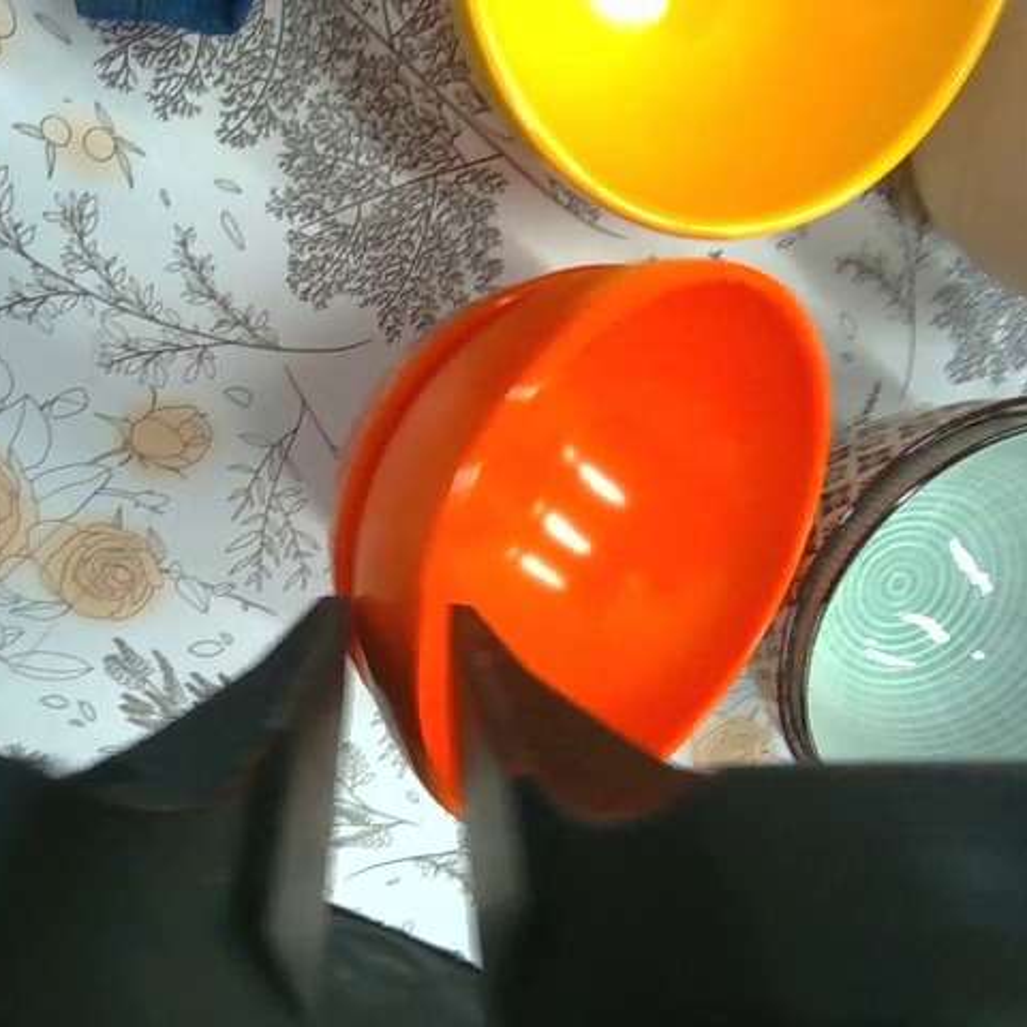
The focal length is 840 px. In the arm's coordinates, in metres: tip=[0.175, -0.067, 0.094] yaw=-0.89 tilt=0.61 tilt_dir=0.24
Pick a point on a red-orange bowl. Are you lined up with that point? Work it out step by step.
Red-orange bowl: pixel (593, 458)
Where the gripper would land if lowered straight down: (394, 622)
Gap right in the picture ≈ 0.051 m
Gap up in the picture ≈ 0.020 m
Picture right, in the arm's axes = (cos(yaw), sin(yaw)) = (cos(-0.89), sin(-0.89)) = (0.629, -0.777)
Picture up, in the arm's axes = (-sin(yaw), cos(yaw)) = (0.777, 0.629)
Move = gap right × picture right + gap up × picture up = 0.051 × (0.629, -0.777) + 0.020 × (0.777, 0.629) = (0.048, -0.027) m
Target = tip + move = (0.175, -0.067) + (0.048, -0.027) = (0.223, -0.094) m
Distance to move = √(0.048² + (-0.027)²) = 0.055 m
Lined up (within 0.02 m)? 0.055 ≥ 0.02, so no
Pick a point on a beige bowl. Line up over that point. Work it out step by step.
Beige bowl: pixel (983, 159)
Where the gripper would land if lowered straight down: (394, 622)
Gap right in the picture ≈ 0.139 m
Gap up in the picture ≈ 0.081 m
Picture right, in the arm's axes = (cos(yaw), sin(yaw)) = (cos(-0.89), sin(-0.89)) = (0.629, -0.777)
Picture up, in the arm's axes = (-sin(yaw), cos(yaw)) = (0.777, 0.629)
Move = gap right × picture right + gap up × picture up = 0.139 × (0.629, -0.777) + 0.081 × (0.777, 0.629) = (0.150, -0.057) m
Target = tip + move = (0.175, -0.067) + (0.150, -0.057) = (0.325, -0.124) m
Distance to move = √(0.150² + (-0.057)²) = 0.160 m
Lined up before the move (within 0.02 m)? 0.160 ≥ 0.02, so no
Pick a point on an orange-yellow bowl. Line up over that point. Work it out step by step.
Orange-yellow bowl: pixel (722, 118)
Where the gripper would land if lowered straight down: (394, 622)
Gap right in the picture ≈ 0.081 m
Gap up in the picture ≈ 0.089 m
Picture right, in the arm's axes = (cos(yaw), sin(yaw)) = (cos(-0.89), sin(-0.89)) = (0.629, -0.777)
Picture up, in the arm's axes = (-sin(yaw), cos(yaw)) = (0.777, 0.629)
Move = gap right × picture right + gap up × picture up = 0.081 × (0.629, -0.777) + 0.089 × (0.777, 0.629) = (0.120, -0.007) m
Target = tip + move = (0.175, -0.067) + (0.120, -0.007) = (0.295, -0.074) m
Distance to move = √(0.120² + (-0.007)²) = 0.120 m
Lined up before the move (within 0.02 m)? 0.120 ≥ 0.02, so no
